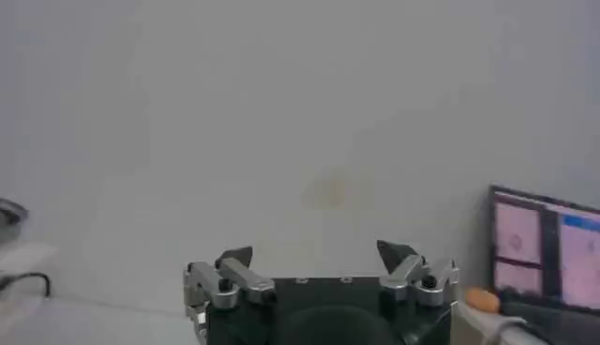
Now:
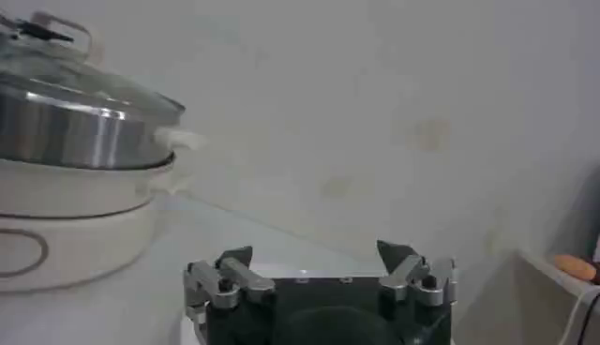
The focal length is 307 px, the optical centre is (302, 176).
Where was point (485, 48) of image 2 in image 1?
[363, 104]
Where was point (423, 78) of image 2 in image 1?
[311, 138]
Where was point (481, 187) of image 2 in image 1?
[387, 233]
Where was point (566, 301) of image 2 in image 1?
[477, 340]
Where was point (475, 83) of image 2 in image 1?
[361, 137]
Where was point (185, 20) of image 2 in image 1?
[52, 105]
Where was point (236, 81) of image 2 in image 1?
[118, 163]
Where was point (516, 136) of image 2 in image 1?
[408, 180]
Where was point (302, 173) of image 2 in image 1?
[204, 251]
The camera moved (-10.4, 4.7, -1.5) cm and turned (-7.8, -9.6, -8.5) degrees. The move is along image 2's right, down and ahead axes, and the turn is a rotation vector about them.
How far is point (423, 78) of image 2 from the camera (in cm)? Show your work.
Match in image 1: (311, 138)
Lens distortion: small
With the camera's turn undone = (311, 138) rotated by (7.8, 9.6, 8.5) degrees = (373, 99)
Shift in x = 373 - 423 = -50 px
Pixels from centre = 373 - 302 = 71 px
Depth = (focal length * move right - pixels from centre * move ahead) / shift = (307 * (-10.4) - 71 * (-1.5)) / (-50) = (-3192.8 - (-106.5)) / (-50) = -3086.3 / (-50) = 61.7 cm
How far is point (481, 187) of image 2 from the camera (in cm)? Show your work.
Match in image 1: (387, 233)
Lens distortion: small
With the camera's turn undone = (387, 233) rotated by (7.8, 9.6, 8.5) degrees = (436, 209)
Shift in x = 436 - 481 = -45 px
Pixels from centre = 436 - 302 = 134 px
Depth = (focal length * move right - pixels from centre * move ahead) / shift = (307 * (-10.4) - 134 * (-1.5)) / (-45) = (-3192.8 - (-201)) / (-45) = -2991.8 / (-45) = 66.5 cm
